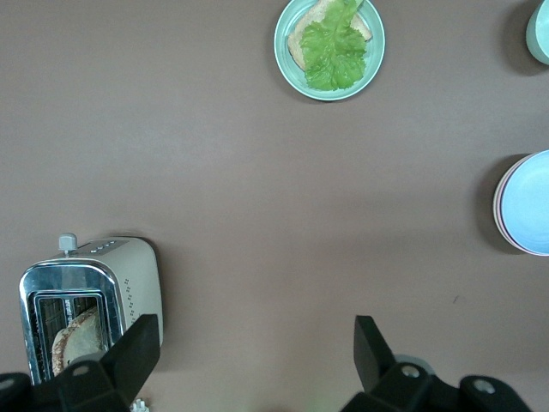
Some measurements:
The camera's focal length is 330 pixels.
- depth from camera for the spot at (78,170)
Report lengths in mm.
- 648 mm
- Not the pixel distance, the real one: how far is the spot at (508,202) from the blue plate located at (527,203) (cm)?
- 4.9 cm
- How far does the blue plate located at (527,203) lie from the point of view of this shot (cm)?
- 63.9 cm
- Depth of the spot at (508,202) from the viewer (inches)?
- 24.7 in
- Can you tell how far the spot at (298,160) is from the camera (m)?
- 0.646 m
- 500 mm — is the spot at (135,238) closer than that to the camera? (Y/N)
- N
